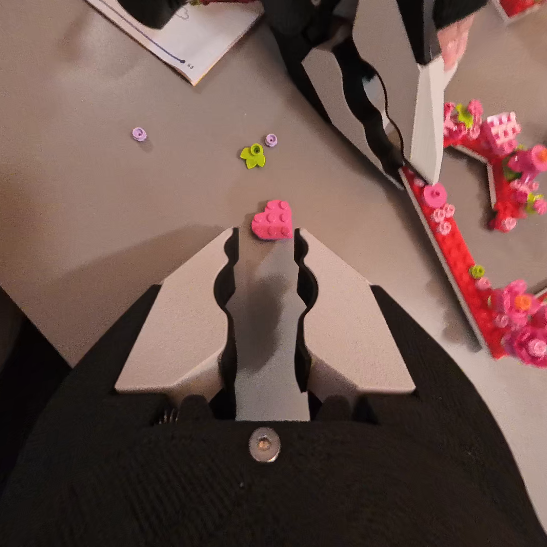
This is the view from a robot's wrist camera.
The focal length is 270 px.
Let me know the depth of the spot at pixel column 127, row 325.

8.0 centimetres

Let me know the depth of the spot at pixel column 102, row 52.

15.8 centimetres

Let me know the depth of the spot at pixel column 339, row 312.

8.5 centimetres

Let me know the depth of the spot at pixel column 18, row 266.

14.5 centimetres

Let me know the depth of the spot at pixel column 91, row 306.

15.0 centimetres

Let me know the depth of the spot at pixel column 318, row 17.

13.4 centimetres

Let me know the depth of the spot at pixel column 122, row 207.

15.5 centimetres

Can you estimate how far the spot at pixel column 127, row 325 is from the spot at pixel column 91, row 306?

9.1 centimetres

